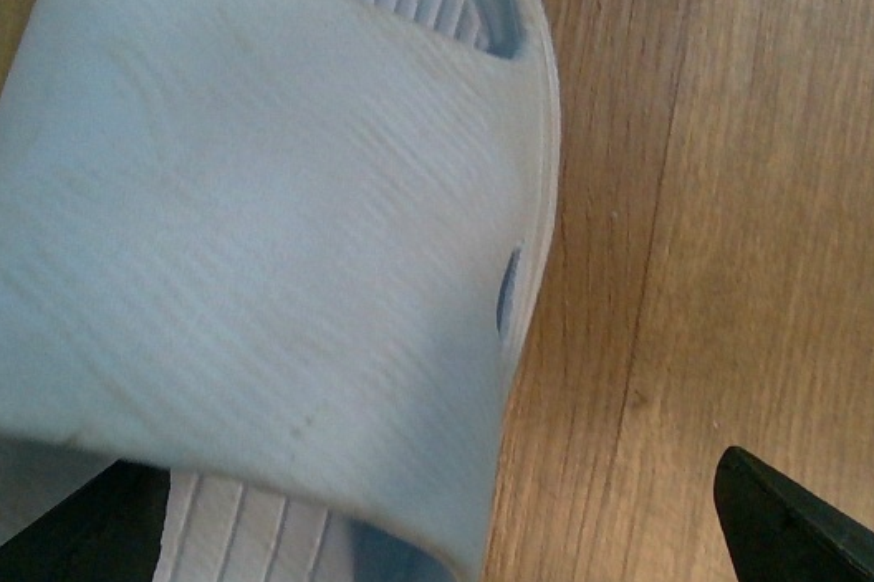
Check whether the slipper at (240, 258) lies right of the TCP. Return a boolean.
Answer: False
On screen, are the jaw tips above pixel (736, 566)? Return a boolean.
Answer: True.
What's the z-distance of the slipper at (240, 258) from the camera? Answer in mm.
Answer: 82mm.
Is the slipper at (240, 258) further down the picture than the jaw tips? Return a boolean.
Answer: False.
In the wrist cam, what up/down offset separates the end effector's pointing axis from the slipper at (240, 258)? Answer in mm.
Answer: 35mm up.
